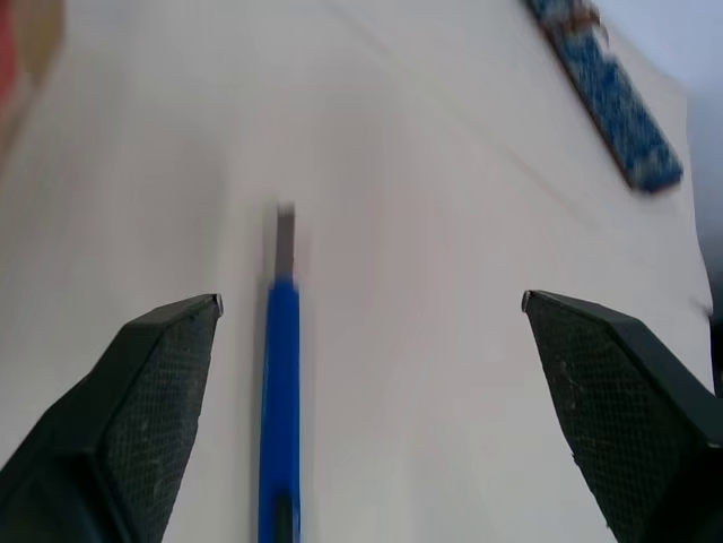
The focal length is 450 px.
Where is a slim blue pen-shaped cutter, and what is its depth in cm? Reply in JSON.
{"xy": [279, 503], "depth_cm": 16.0}
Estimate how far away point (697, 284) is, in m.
0.434
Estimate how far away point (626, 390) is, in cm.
6.7
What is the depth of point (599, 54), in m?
0.486
